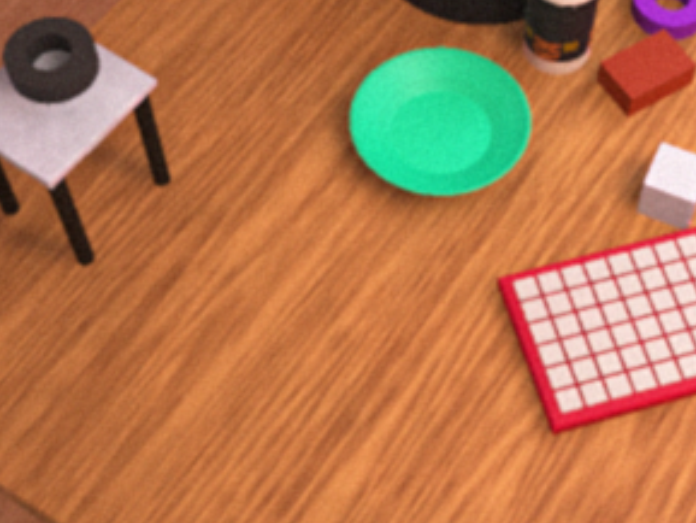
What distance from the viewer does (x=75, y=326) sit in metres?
1.048

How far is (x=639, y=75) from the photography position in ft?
3.657

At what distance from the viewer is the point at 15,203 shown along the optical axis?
1091mm

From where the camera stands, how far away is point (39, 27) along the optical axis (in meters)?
1.006

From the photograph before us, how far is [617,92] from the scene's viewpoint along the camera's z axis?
1120 mm

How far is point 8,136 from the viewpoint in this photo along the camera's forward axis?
0.982 m

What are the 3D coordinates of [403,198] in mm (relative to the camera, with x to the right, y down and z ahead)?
(44, -50, 1094)

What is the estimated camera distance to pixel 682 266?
40.69 inches

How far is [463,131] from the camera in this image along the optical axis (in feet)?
3.672

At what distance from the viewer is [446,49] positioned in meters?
1.140
